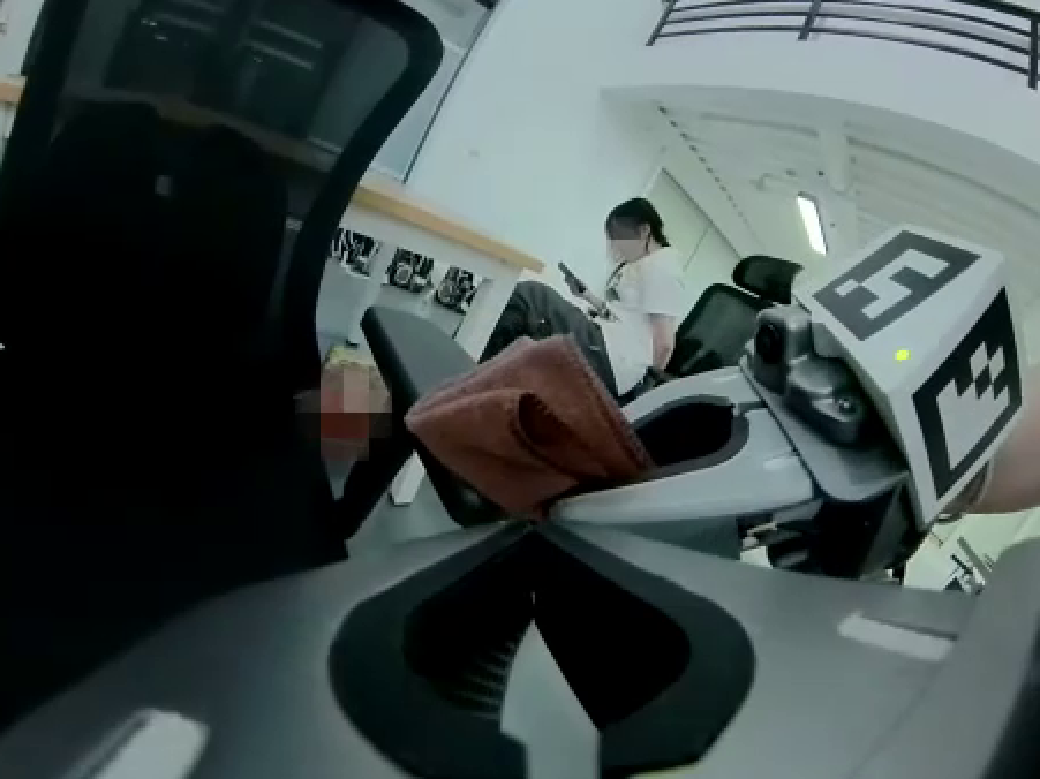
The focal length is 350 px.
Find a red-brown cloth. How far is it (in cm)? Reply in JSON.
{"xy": [529, 427], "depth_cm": 13.6}
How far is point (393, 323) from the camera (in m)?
0.30
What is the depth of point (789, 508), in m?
0.10
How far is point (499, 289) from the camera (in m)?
0.68
